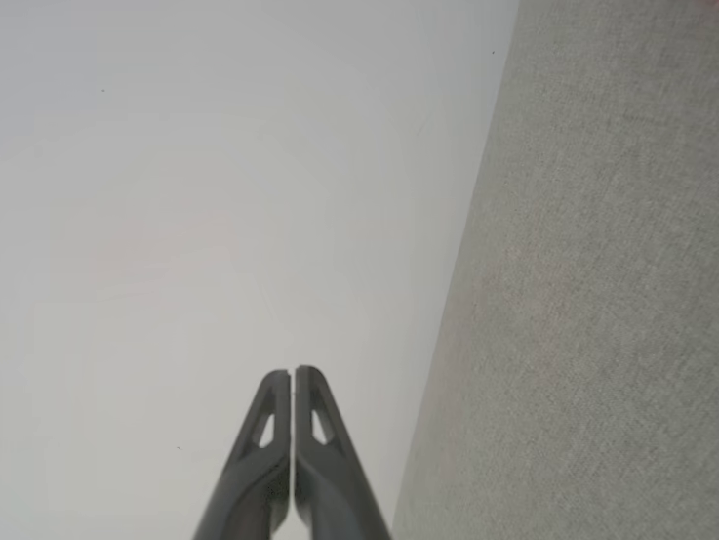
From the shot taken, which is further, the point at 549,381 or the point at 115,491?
the point at 115,491

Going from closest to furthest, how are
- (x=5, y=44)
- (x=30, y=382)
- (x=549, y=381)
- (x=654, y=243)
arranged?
(x=654, y=243) → (x=549, y=381) → (x=5, y=44) → (x=30, y=382)

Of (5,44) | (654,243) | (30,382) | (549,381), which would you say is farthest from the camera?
(30,382)

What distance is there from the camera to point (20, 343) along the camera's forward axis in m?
0.523

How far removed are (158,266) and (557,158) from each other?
0.422m

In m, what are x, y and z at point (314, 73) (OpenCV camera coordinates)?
(-0.046, -0.198, 0.496)

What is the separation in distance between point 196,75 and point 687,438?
0.475 meters

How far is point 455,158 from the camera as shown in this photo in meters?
0.553

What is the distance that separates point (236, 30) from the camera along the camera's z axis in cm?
46.7

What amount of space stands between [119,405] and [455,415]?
1.417ft

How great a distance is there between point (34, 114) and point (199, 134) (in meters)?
0.167

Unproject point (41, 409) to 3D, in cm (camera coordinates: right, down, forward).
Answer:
(-41.0, 18.1, 55.8)

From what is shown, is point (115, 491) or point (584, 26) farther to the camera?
point (115, 491)

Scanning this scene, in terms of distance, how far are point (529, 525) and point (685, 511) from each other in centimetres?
10.9

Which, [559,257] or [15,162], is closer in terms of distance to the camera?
[559,257]

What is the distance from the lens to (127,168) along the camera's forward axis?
1.599 feet

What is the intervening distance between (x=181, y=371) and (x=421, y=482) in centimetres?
31.4

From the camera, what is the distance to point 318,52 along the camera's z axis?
49.1 centimetres

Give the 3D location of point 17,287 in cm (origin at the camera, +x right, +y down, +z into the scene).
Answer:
(-39.4, 1.9, 50.1)

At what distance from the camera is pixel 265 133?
1.655 ft

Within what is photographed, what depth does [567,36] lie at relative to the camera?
0.922ft

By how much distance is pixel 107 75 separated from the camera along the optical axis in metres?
0.455

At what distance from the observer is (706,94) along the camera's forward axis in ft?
0.604
